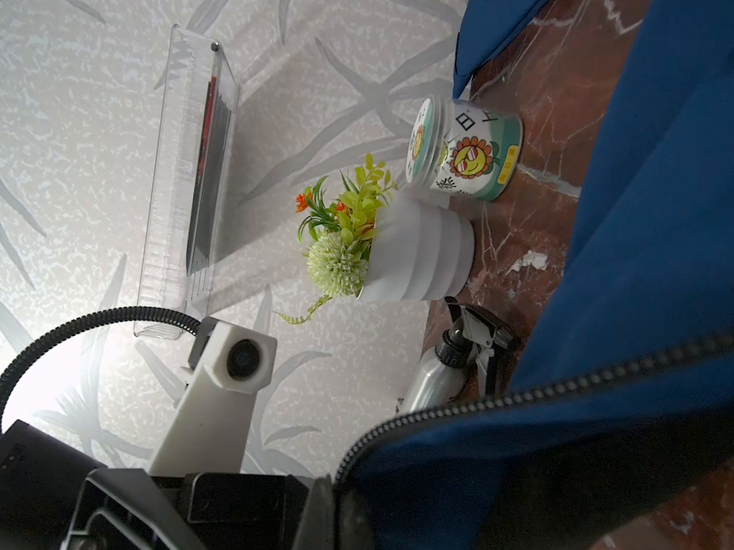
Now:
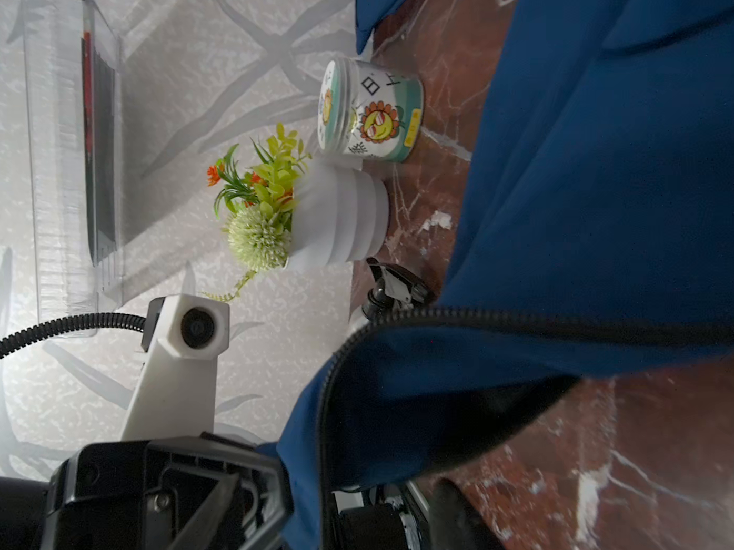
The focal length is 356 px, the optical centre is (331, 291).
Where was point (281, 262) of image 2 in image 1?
[356, 289]
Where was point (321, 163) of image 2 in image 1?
[406, 197]
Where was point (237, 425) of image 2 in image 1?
[291, 455]
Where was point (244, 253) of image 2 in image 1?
[320, 276]
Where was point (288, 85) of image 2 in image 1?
[381, 128]
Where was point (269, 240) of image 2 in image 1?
[345, 265]
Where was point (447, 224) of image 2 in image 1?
[542, 264]
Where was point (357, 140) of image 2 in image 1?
[446, 175]
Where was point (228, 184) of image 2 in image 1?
[313, 212]
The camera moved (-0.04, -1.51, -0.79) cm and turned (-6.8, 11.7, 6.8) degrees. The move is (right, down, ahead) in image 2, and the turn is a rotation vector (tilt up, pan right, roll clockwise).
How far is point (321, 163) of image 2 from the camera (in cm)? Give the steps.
Match in image 1: (406, 197)
Lens distortion: small, but non-square pixels can throw off triangulation
Depth: about 37.6 cm
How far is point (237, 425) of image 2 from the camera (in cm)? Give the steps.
Match in image 1: (291, 455)
Lens distortion: small, but non-square pixels can throw off triangulation
Depth: about 62.3 cm
